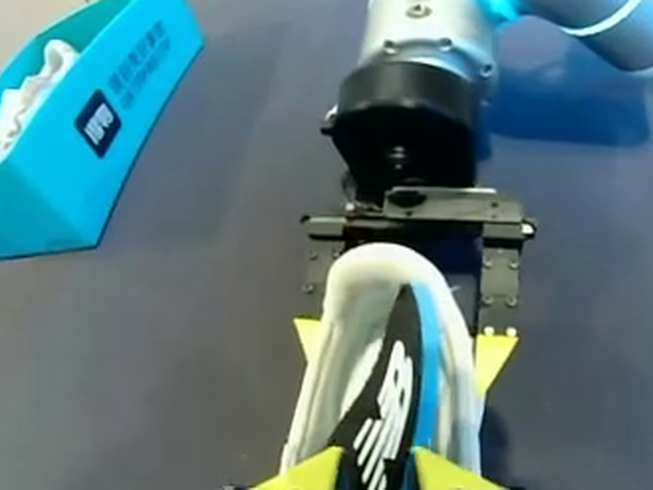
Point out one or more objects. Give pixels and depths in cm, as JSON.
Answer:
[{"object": "blue insole", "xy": [393, 389], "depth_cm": 11.7}]

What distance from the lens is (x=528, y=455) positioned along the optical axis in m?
0.200

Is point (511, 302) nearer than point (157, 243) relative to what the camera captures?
Yes

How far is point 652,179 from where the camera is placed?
0.280 meters

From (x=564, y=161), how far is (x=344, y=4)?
408mm

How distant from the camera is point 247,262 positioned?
0.322 m

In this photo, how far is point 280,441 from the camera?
0.242 meters

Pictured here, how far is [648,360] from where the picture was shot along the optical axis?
0.208 meters

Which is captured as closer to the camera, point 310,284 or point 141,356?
point 310,284

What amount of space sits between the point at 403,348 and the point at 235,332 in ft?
0.636

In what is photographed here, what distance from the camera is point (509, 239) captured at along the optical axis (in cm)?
20.2

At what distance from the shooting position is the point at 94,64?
35.6cm

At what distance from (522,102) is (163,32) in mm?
437

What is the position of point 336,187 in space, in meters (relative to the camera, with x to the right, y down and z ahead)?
(0.008, -0.047, 0.342)

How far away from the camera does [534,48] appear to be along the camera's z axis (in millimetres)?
404

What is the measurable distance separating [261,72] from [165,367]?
353mm

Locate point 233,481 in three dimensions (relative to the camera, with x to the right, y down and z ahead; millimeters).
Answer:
(-64, 147, 233)

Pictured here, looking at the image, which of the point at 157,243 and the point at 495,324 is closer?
the point at 495,324
